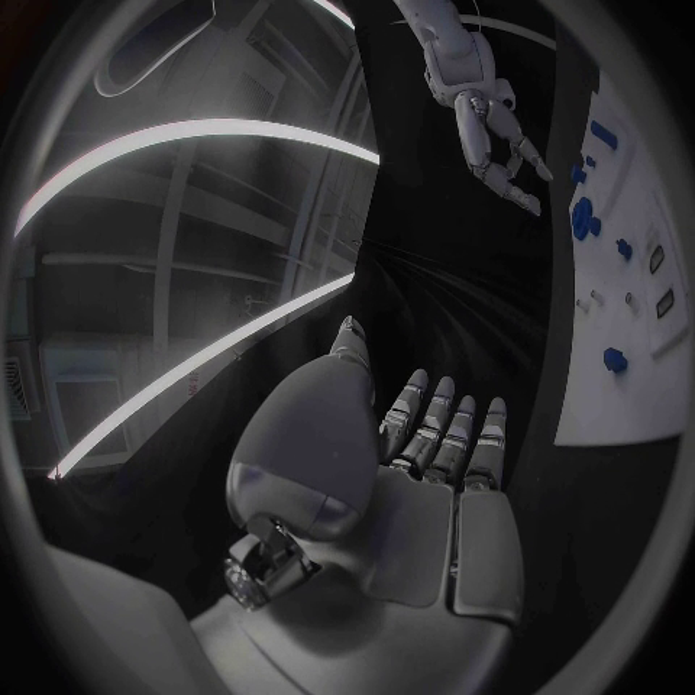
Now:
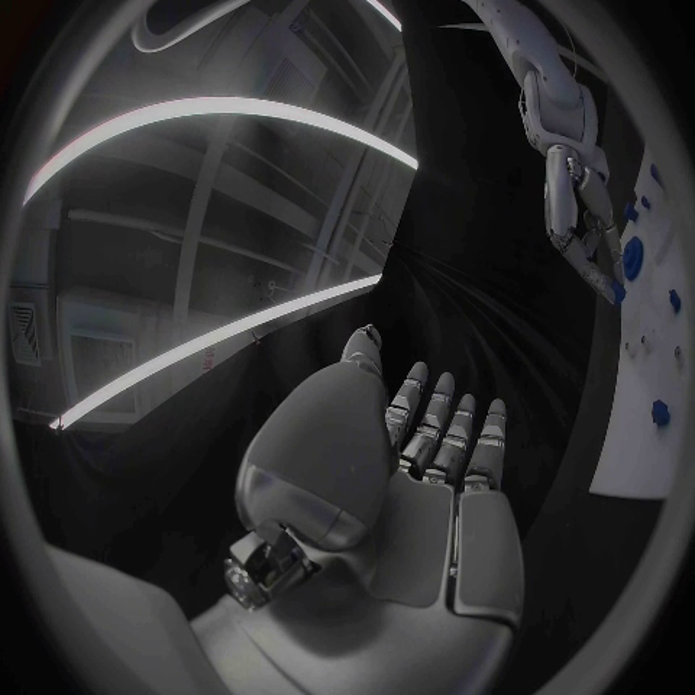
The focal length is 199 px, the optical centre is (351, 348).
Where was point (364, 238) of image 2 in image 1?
[335, 239]
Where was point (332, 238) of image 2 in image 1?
[303, 244]
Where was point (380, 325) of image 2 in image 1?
[359, 318]
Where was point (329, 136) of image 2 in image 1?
[292, 144]
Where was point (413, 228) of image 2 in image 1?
[380, 223]
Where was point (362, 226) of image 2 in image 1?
[332, 228]
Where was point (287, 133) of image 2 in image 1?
[250, 147]
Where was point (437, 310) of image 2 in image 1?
[410, 299]
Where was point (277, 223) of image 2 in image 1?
[247, 238]
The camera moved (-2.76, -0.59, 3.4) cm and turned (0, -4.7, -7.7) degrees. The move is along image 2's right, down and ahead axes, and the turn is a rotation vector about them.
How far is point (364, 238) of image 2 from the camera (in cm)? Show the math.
In image 1: (335, 239)
Lens distortion: too large to triangulate
Depth ≈ 365.7 cm
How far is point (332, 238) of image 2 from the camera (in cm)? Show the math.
In image 1: (303, 244)
Lens distortion: too large to triangulate
Depth ≈ 304.5 cm
